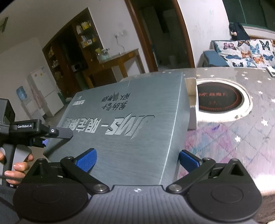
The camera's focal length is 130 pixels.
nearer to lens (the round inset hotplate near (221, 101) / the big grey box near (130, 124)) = big grey box
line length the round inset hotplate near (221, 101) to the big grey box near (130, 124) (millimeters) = 353
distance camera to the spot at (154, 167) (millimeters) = 104
